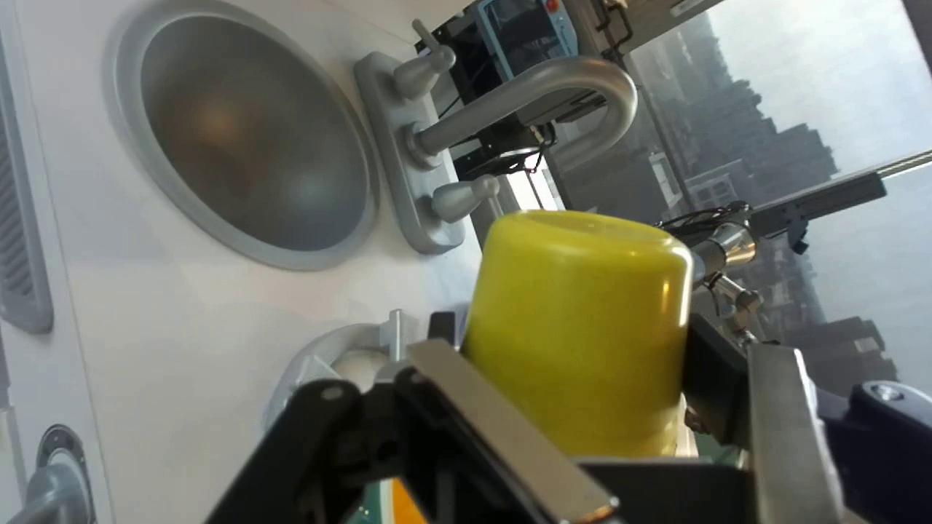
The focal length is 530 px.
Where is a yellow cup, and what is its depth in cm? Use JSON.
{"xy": [582, 327], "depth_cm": 12.0}
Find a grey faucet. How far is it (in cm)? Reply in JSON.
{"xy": [524, 94], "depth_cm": 34.9}
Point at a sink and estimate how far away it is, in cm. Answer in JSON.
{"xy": [255, 138], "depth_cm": 30.9}
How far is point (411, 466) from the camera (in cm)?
11.4
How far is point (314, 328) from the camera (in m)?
0.28
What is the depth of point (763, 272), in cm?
326.8
